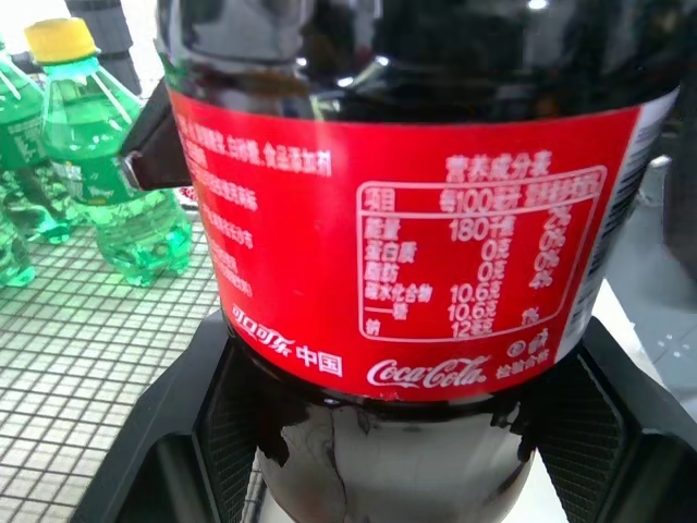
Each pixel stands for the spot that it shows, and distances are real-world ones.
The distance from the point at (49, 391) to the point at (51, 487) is 6.0cm.
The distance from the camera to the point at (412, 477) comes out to 6.5cm.
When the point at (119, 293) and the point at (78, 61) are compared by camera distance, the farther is the point at (119, 293).
